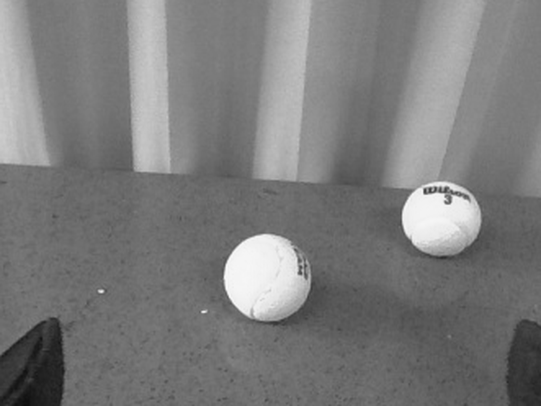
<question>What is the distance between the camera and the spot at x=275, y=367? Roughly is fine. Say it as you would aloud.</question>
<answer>forty-seven centimetres</answer>
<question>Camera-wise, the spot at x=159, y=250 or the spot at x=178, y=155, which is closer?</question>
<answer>the spot at x=159, y=250</answer>
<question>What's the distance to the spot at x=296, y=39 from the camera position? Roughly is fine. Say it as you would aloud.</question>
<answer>sixty-four centimetres</answer>
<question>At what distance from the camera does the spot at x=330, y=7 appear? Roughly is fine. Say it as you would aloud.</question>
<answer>sixty-two centimetres</answer>
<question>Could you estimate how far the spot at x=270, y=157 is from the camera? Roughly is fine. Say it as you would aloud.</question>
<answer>seventy-one centimetres</answer>
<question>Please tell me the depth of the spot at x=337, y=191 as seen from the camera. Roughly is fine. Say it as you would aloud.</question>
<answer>seventy-two centimetres</answer>
